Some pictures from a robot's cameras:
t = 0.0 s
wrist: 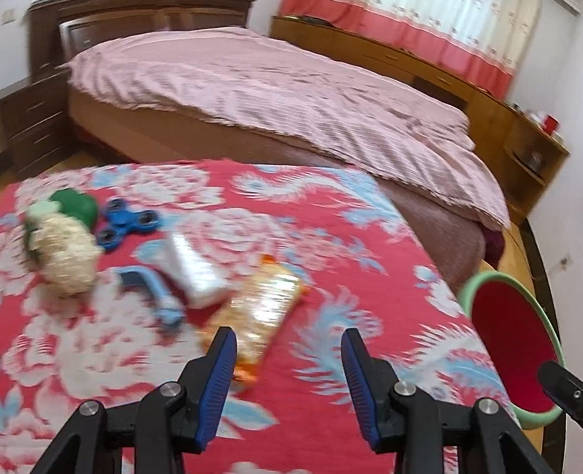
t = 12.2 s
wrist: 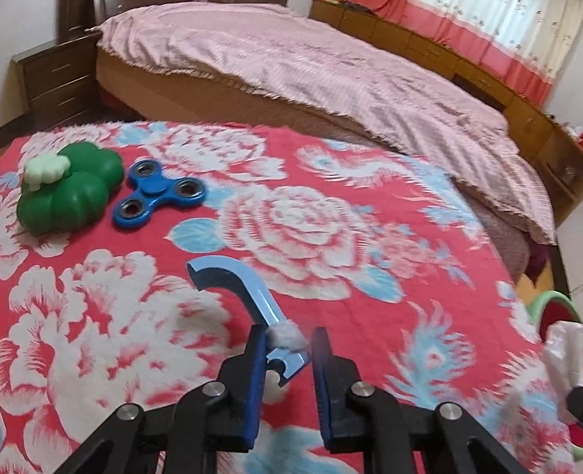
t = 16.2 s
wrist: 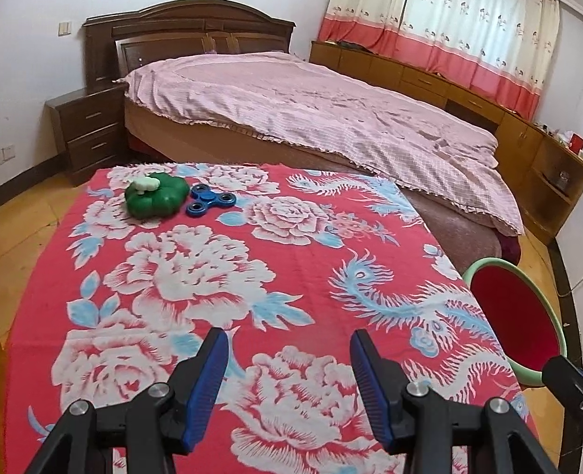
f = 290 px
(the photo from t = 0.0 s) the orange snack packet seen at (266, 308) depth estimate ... 0.201 m
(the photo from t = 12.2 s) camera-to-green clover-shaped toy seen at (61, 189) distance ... 0.148 m
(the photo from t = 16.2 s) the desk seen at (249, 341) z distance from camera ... 0.241 m
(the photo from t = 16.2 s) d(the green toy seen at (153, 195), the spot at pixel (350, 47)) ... 3.284 m
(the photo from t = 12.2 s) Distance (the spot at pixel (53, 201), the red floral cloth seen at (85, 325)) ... 0.089 m
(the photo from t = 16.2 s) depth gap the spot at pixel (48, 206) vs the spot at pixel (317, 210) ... 0.727 m
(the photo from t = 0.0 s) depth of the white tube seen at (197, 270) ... 0.208 m
